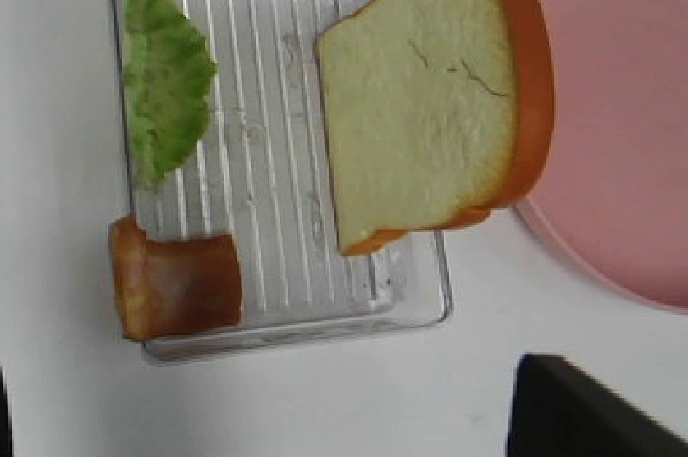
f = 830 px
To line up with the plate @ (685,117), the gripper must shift right.
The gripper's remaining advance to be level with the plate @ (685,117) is 327mm.
